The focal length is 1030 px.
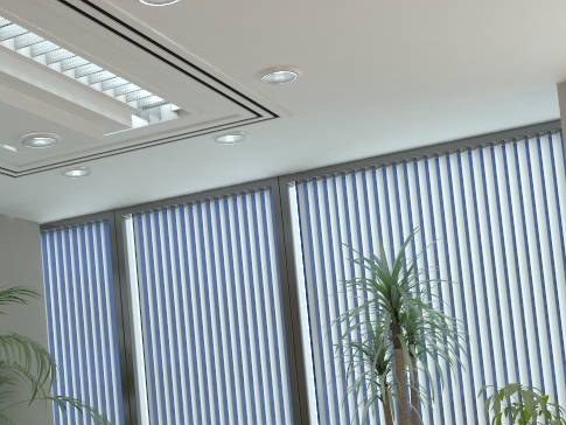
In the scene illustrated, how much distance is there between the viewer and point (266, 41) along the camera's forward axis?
5.38 metres

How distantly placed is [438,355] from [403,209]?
1128 millimetres

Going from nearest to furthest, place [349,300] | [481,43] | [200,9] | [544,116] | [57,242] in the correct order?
[200,9], [481,43], [544,116], [349,300], [57,242]

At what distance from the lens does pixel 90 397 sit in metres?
8.68

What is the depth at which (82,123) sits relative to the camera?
5947 millimetres

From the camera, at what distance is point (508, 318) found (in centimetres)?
739

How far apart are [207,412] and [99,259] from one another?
1681mm

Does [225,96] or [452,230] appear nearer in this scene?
[225,96]

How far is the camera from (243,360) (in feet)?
26.8

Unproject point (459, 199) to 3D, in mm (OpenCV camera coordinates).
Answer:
(1288, -88, 7681)

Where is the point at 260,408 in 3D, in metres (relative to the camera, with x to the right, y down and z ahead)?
(-0.17, 1.55, 8.09)

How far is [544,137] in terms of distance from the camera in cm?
752

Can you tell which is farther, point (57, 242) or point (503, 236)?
point (57, 242)

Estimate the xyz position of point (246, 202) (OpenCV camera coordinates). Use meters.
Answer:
(-0.29, -0.07, 8.39)

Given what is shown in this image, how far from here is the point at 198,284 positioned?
27.8 feet

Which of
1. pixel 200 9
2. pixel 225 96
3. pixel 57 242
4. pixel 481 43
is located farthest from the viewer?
pixel 57 242

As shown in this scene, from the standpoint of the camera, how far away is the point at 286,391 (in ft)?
26.1

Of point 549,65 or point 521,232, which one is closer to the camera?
point 549,65

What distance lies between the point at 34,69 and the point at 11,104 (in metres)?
0.22

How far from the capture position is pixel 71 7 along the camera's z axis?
15.5 ft

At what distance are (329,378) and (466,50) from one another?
3.01 meters

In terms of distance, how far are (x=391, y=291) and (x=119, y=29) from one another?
2.64 metres

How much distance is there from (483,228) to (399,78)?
184 centimetres
